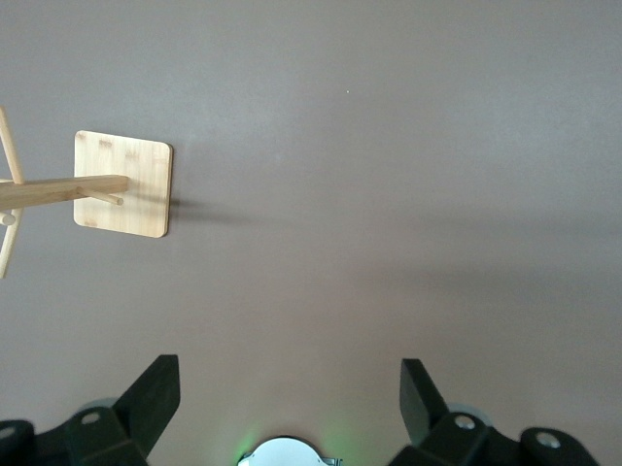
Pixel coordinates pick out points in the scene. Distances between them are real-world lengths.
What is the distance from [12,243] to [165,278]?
26.5cm

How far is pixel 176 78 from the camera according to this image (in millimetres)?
596

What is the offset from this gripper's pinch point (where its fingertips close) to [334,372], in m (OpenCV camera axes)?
(0.048, 0.182, 0.514)

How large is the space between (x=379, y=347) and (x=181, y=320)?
357 millimetres

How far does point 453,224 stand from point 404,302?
0.154 meters

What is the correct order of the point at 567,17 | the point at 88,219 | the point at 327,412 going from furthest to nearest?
the point at 327,412 > the point at 88,219 > the point at 567,17

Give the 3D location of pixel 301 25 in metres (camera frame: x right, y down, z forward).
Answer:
(-0.019, -0.324, 0.573)

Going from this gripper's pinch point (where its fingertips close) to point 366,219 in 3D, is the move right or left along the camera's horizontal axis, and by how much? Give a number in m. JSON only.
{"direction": "right", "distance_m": 0.098}

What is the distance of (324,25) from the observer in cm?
57.1

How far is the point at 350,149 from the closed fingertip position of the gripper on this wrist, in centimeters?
48.9

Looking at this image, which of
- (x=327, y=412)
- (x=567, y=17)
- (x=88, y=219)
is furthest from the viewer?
(x=327, y=412)

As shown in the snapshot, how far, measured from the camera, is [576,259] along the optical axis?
0.621 metres

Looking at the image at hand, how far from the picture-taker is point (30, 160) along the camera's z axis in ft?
2.075

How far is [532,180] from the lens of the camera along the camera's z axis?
1.970ft

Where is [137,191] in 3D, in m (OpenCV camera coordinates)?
(-0.293, -0.076, 0.623)

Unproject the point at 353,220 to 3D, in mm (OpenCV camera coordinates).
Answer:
(65, -27, 626)

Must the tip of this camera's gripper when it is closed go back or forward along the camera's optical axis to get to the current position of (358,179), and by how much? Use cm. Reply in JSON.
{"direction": "forward", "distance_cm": 44.8}

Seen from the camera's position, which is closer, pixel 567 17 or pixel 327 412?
pixel 567 17

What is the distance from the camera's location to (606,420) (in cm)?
66.9

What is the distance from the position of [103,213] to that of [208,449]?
48.4cm

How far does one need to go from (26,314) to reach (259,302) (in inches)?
17.10

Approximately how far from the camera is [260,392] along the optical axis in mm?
694

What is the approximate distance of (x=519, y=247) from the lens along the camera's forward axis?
2.037 feet

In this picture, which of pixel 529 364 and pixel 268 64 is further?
pixel 529 364

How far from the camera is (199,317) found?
26.46 inches

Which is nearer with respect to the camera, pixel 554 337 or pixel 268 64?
pixel 268 64

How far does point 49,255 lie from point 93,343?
0.582ft
